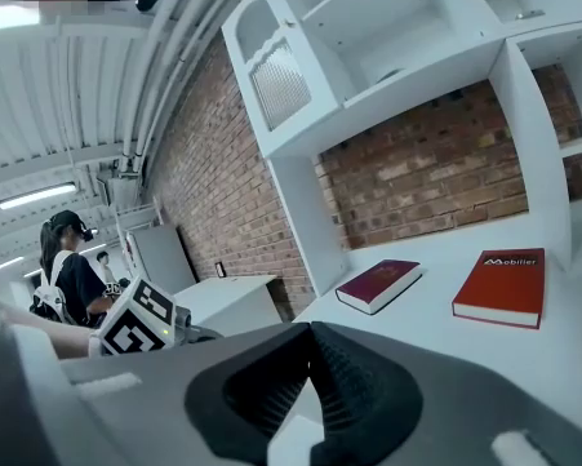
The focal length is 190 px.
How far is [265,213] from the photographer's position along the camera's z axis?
114.6cm

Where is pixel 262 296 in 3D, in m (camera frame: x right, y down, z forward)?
(-0.170, 0.372, 1.119)

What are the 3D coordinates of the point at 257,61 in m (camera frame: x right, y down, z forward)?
(-0.121, -0.546, 0.493)

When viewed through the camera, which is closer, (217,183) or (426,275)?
(426,275)

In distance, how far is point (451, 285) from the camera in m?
0.381

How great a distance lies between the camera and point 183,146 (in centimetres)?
160.8

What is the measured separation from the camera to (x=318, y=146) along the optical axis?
64.8 cm

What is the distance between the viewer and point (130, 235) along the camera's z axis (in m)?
1.766

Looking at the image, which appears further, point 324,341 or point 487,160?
point 487,160

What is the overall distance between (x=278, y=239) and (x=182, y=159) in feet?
4.375

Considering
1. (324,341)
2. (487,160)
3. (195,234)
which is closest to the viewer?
(324,341)

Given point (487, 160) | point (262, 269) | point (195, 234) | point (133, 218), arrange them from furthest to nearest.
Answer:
point (133, 218) → point (195, 234) → point (262, 269) → point (487, 160)

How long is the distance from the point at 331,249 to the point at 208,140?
123.1cm

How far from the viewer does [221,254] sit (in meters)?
1.670

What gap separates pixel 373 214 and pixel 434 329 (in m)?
0.511

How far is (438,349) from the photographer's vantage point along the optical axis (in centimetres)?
25.0

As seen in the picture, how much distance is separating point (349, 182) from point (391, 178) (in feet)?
0.574

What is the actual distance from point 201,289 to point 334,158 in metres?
1.440

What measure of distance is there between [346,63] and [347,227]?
0.652m

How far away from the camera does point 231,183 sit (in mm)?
1275

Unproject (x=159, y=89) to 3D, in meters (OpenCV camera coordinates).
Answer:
(-1.158, -1.194, 1.262)

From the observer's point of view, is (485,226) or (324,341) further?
(485,226)

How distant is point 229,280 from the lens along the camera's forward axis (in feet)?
5.039
